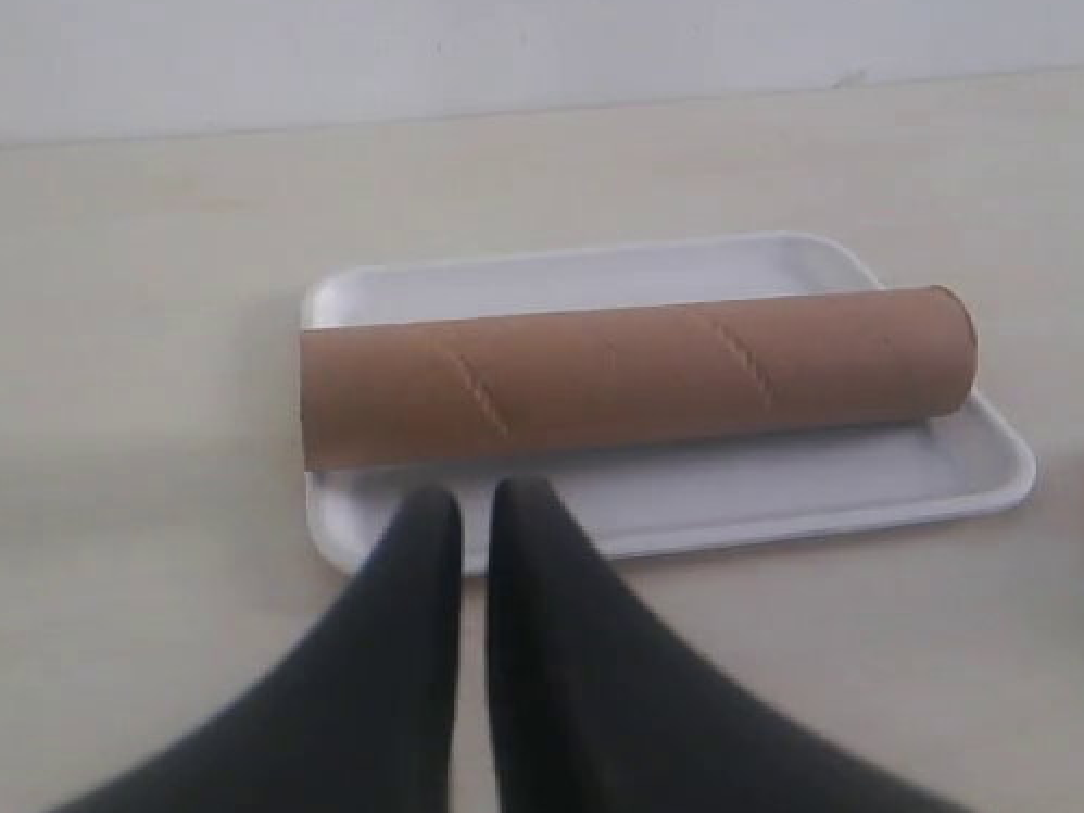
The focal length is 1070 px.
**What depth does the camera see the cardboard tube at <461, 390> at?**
365 mm

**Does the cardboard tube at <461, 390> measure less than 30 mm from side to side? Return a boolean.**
false

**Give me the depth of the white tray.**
391 mm

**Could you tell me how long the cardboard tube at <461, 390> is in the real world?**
245 mm

